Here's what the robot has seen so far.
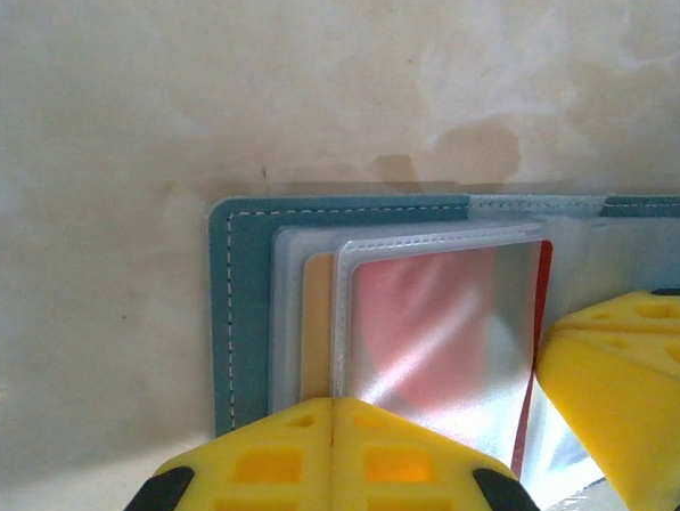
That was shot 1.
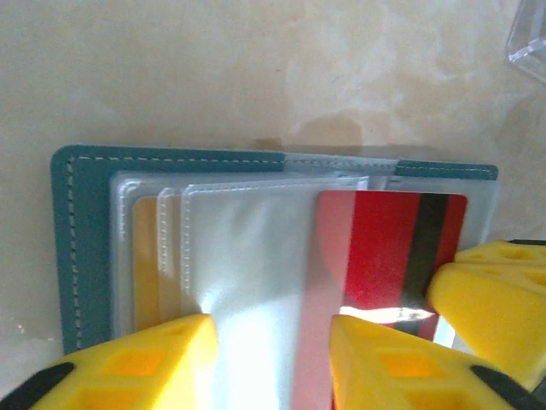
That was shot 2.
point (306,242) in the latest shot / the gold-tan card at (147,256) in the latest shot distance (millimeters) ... 46
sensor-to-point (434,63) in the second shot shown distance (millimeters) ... 118
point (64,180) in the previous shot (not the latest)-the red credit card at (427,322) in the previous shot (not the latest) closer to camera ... point (64,180) in the previous shot (not the latest)
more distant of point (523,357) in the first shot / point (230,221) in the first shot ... point (523,357) in the first shot
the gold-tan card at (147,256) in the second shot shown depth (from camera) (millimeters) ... 81
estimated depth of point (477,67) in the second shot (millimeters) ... 128
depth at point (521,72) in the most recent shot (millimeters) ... 140
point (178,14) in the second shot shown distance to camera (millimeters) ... 80
